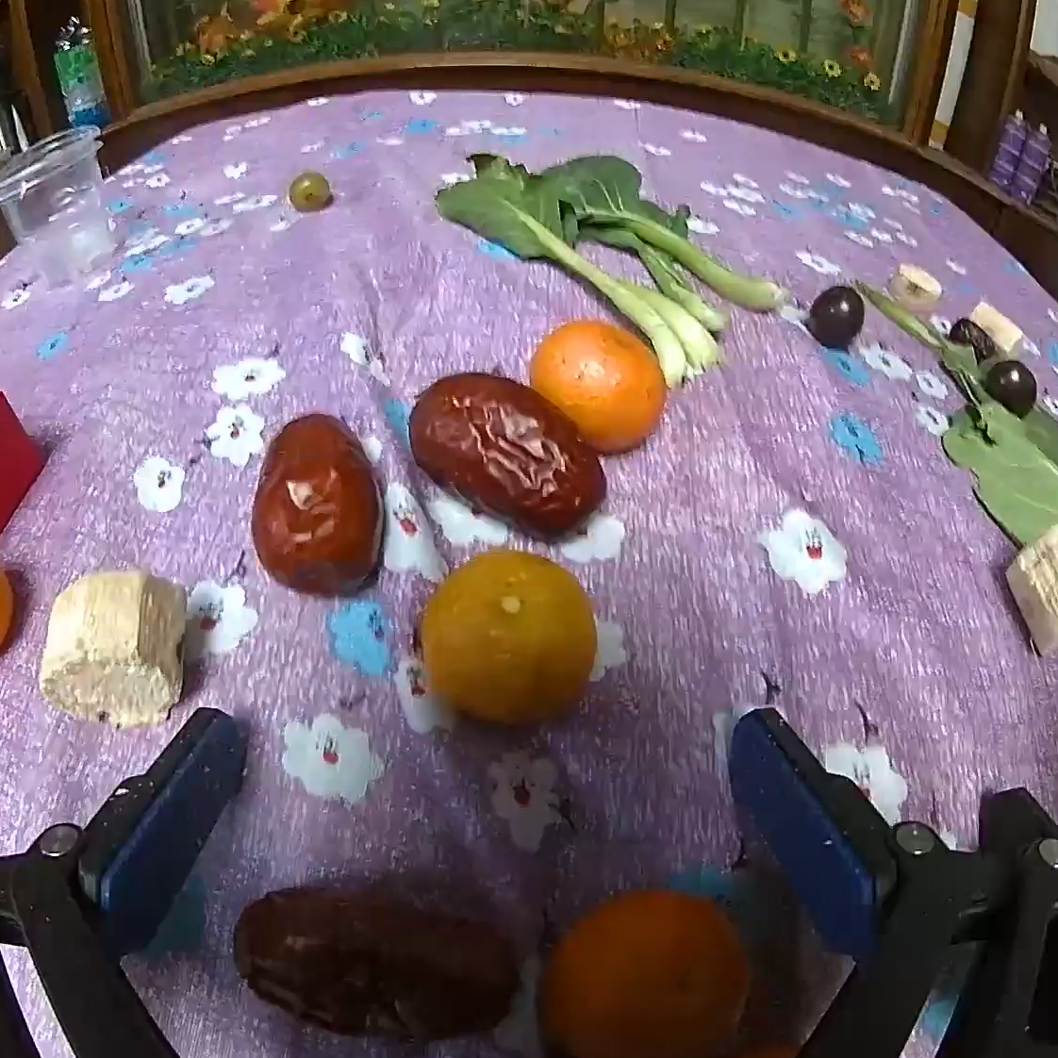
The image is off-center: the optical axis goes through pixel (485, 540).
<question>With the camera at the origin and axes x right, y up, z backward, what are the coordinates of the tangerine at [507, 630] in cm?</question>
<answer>0.3, -1.5, -9.8</answer>
